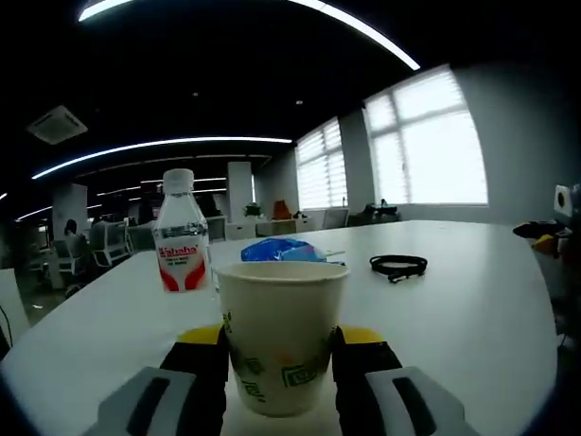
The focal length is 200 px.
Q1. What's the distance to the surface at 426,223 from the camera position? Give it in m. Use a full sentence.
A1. From the lens, the surface at 426,223 is about 1.31 m away.

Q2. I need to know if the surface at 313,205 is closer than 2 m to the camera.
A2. no

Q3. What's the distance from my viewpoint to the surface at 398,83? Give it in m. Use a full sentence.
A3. The surface at 398,83 sits 2.46 m from the camera.

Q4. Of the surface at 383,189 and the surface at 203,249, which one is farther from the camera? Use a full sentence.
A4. Out of the surface at 203,249 and the surface at 383,189, the one further from the camera is the surface at 383,189.

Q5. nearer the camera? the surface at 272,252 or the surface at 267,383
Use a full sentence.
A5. Looking at the surface at 272,252 and the surface at 267,383, the camera sits closer to the surface at 267,383.

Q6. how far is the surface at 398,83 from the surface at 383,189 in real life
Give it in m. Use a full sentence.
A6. The distance from the surface at 383,189 to the surface at 398,83 is 1.96 m.

